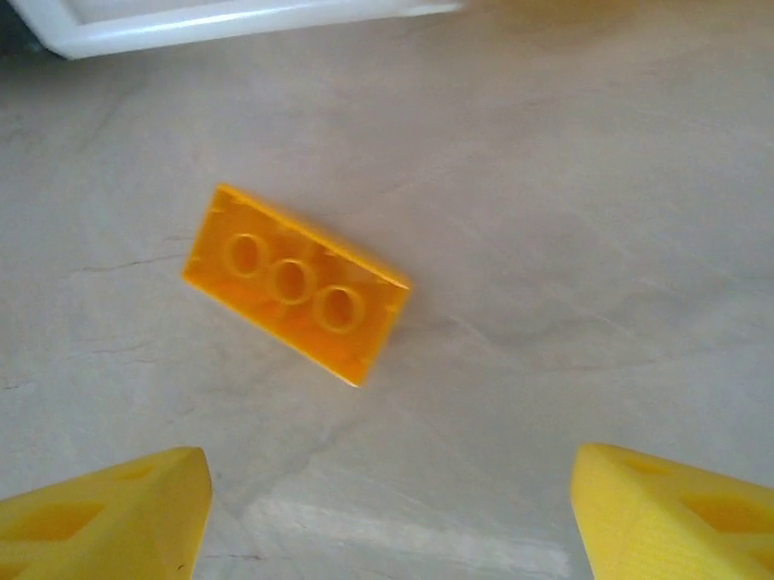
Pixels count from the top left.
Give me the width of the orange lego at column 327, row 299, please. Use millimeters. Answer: 32mm
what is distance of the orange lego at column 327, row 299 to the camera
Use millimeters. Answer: 133mm
